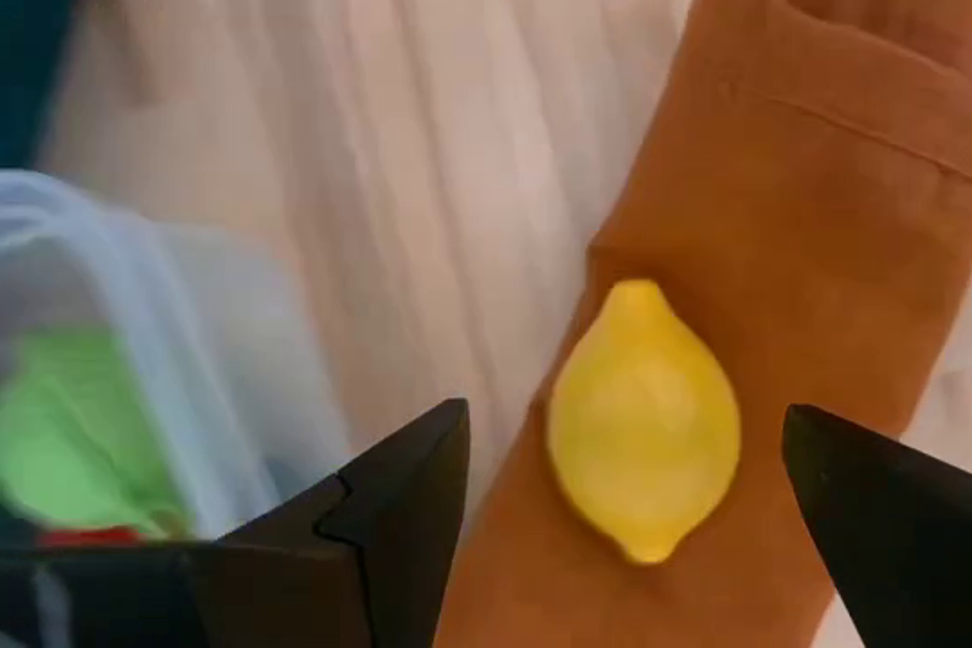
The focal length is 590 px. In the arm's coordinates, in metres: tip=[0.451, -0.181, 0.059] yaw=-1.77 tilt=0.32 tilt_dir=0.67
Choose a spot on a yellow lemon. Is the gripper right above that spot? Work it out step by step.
Yellow lemon: pixel (643, 423)
Spot straight below the gripper: (633, 405)
Error right in the image ≈ 0.002 m
Error up in the image ≈ -0.004 m
Image right, in the arm's axes = (cos(yaw), sin(yaw)) = (cos(-1.77), sin(-1.77)) = (-0.198, -0.980)
Image up, in the arm's axes = (-sin(yaw), cos(yaw)) = (0.980, -0.198)
Move = error right × image right + error up × image up = 0.002 × (-0.198, -0.980) + (-0.004) × (0.980, -0.198) = (-0.004, -0.001) m
New position = tip + move = (0.451, -0.181) + (-0.004, -0.001) = (0.447, -0.182) m
Distance to move = √((-0.004)² + (-0.001)²) = 0.004 m
Lined up (within 0.02 m)? 0.004 < 0.02, so yes
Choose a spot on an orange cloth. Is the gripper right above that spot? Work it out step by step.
Orange cloth: pixel (823, 198)
Spot straight below the gripper: (633, 405)
Error right in the image ≈ 0.035 m
Error up in the image ≈ 0.043 m
Image right, in the arm's axes = (cos(yaw), sin(yaw)) = (cos(-1.77), sin(-1.77)) = (-0.198, -0.980)
Image up, in the arm's axes = (-sin(yaw), cos(yaw)) = (0.980, -0.198)
Move = error right × image right + error up × image up = 0.035 × (-0.198, -0.980) + 0.043 × (0.980, -0.198) = (0.035, -0.043) m
New position = tip + move = (0.451, -0.181) + (0.035, -0.043) = (0.486, -0.224) m
Distance to move = √(0.035² + (-0.043)²) = 0.055 m
Lined up (within 0.02 m)? 0.055 ≥ 0.02, so no
